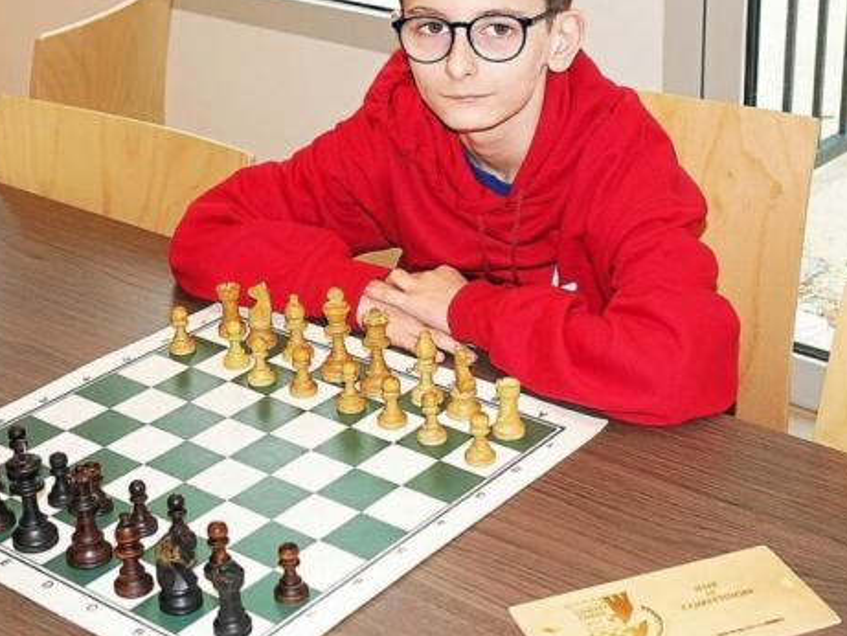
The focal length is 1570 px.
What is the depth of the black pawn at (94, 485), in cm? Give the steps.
Edges: (86, 461), (108, 514)
True size ≈ 5.4 cm
Size in pixels = √((108 − 86)² + (514 − 461)²) = 57 px
Depth = focal length × true size ÷ size in pixels = 1570 × 5.4 ÷ 57 = 148.7 cm
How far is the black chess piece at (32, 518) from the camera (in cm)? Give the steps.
Edges: (34, 454), (33, 554)
True size ≈ 9.1 cm
Size in pixels = √((34 − 33)² + (554 − 454)²) = 100 px
Depth = focal length × true size ÷ size in pixels = 1570 × 9.1 ÷ 100 = 142.9 cm
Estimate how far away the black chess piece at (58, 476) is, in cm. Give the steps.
Edges: (59, 451), (59, 509)
True size ≈ 5.4 cm
Size in pixels = 509 − 451 = 58 px
Depth = focal length × true size ÷ size in pixels = 1570 × 5.4 ÷ 58 = 146.2 cm
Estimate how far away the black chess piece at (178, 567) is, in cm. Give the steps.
Edges: (170, 529), (179, 616)
True size ≈ 7.4 cm
Size in pixels = √((179 − 170)² + (616 − 529)²) = 87 px
Depth = focal length × true size ÷ size in pixels = 1570 × 7.4 ÷ 87 = 133.5 cm
